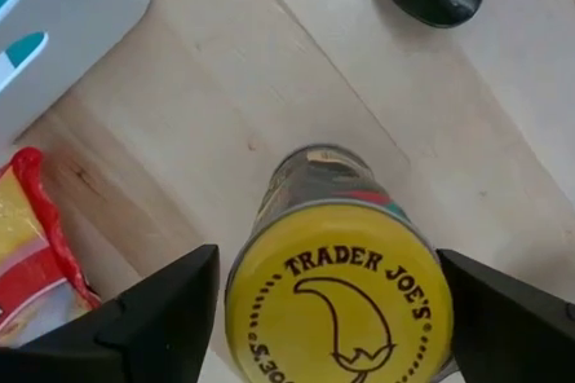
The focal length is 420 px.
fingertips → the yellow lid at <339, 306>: 1.1 inches.
